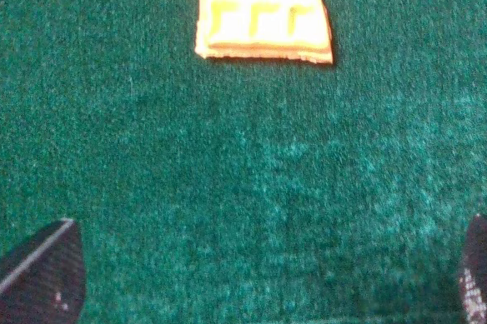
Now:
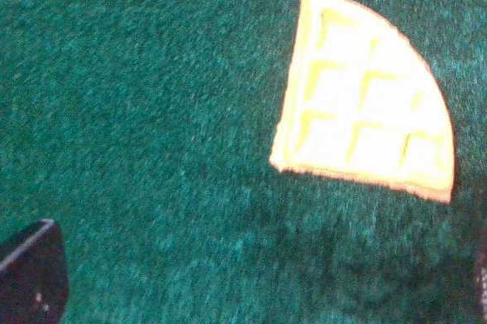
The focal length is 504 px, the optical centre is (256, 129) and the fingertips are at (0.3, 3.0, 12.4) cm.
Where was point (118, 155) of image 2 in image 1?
[77, 72]
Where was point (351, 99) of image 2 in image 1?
out of view
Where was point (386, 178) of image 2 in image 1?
[281, 44]
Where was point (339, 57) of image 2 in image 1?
out of view
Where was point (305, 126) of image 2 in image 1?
[216, 14]
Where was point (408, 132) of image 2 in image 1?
[291, 6]
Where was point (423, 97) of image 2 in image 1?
out of view
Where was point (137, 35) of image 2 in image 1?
out of view
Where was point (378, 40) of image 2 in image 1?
out of view
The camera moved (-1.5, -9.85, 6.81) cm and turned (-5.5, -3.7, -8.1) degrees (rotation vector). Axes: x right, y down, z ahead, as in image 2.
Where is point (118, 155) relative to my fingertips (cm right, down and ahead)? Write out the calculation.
In image 1: (77, 72)
Lens distortion: small
With the camera's turn undone = (77, 72) rotated by (5.5, 3.7, 8.1) degrees = (123, 2)
Shift in y = 2 - 155 = -153 px
Pixels from centre = 2 - 129 = -127 px
Depth = (focal length * move down - pixels from centre * move ahead) / shift = (504 * (-9.85) - (-127) * 6.81) / (-153) = (-4964.4 - (-864.87)) / (-153) = -4099.53 / (-153) = 26.8 cm
Right of the camera = (x - centre x) * depth / focal length = (118 - 256) * 26.8 / 504 = -7.3 cm
Down from the camera = (y - centre y) * depth / focal length = (155 - 129) * 26.8 / 504 = 1.4 cm
From the fingertips = (right, down, depth) - fingertips = (-7.3, 1.4, 26.8) - (0.3, 3.0, 12.4) = (-7.6, -1.6, 14.4) cm
If I closed now, would that point be between the fingertips? no
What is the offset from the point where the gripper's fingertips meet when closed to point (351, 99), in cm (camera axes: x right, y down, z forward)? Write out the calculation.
In image 1: out of view, so can't triangulate
Depth ~ 22.6 cm
Right of the camera = (x - centre x) * depth / focal length = (351 - 256) * 22.6 / 504 = 4.3 cm
Down from the camera = (y - centre y) * depth / focal length = (99 - 129) * 22.6 / 504 = -1.3 cm
From the fingertips = (right, down, depth) - fingertips = (4.3, -1.3, 22.6) - (0.3, 3.0, 12.4) = (4.0, -4.3, 10.2) cm
If I closed now, would that point be between the fingertips? no
